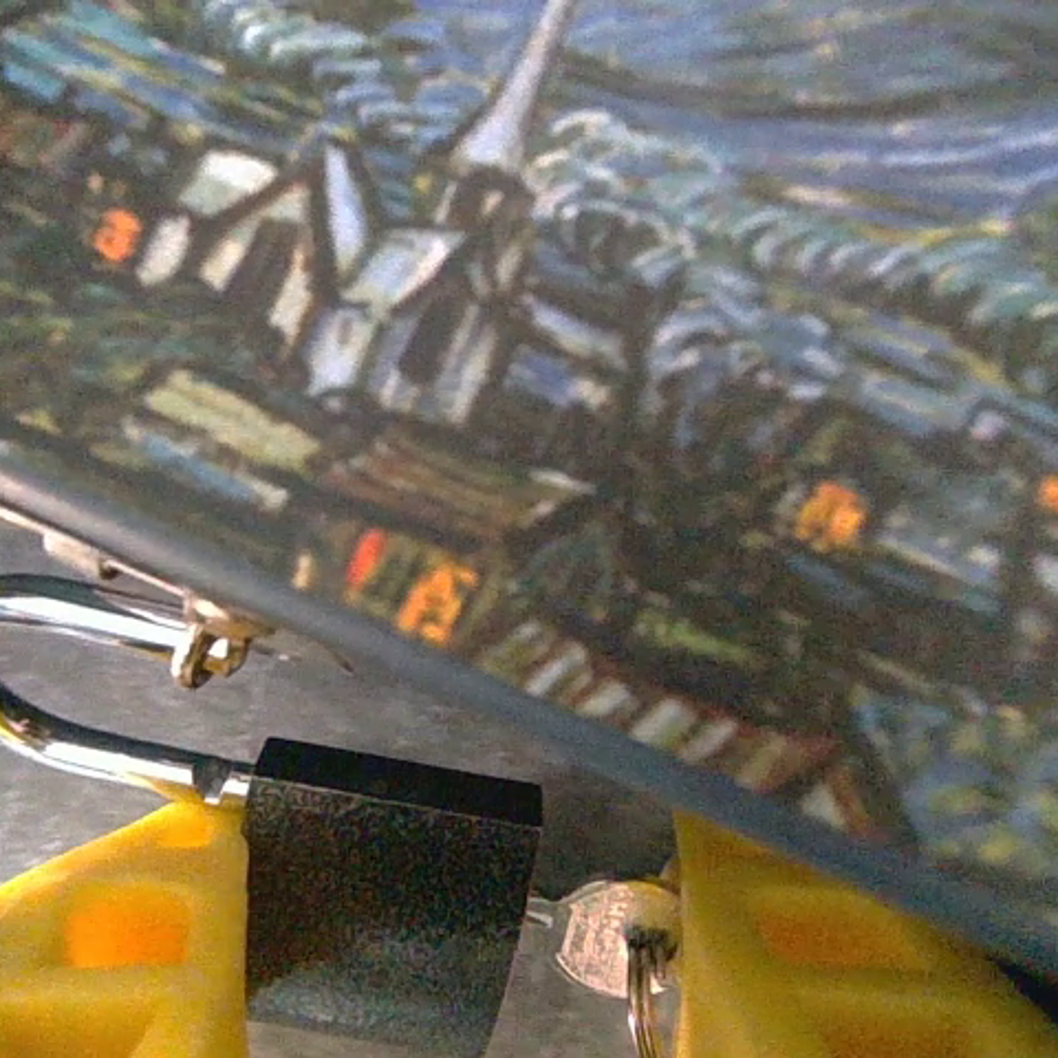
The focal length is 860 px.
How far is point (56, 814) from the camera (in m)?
0.109
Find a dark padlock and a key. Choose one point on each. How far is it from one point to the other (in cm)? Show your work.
Dark padlock: pixel (389, 865), depth ≈ 7.8 cm
Key: pixel (594, 920), depth ≈ 9.1 cm
Gap in the image plane ≈ 2.3 cm
Depth gap = 9.1 - 7.8 = 1.3 cm
Total distance = √(gap in the image plane² + depth gap²) = √(2.3² + 1.3²) = 2.6 cm
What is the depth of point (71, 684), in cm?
11.3
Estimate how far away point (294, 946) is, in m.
0.079
